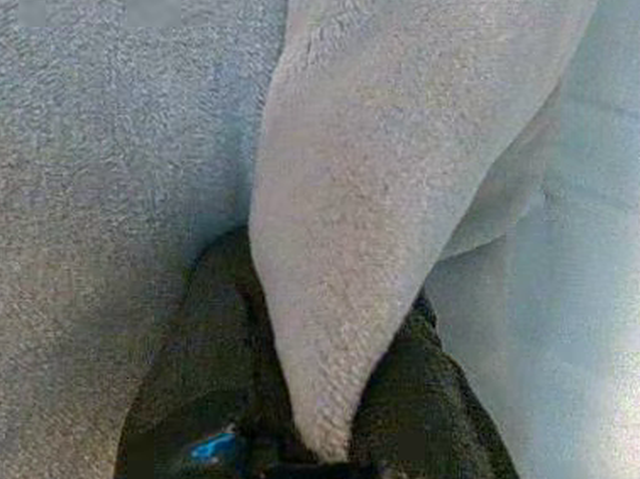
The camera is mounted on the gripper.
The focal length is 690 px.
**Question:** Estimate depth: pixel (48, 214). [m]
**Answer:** 0.079 metres.

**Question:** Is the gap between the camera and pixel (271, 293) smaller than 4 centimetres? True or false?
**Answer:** False.

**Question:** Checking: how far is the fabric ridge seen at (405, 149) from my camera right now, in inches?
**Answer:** 2.8 inches.

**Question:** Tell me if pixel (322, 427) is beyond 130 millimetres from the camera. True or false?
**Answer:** False.

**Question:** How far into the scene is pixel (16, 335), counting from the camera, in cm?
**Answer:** 7.8 centimetres.

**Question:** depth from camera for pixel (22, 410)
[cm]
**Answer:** 7.8 centimetres.

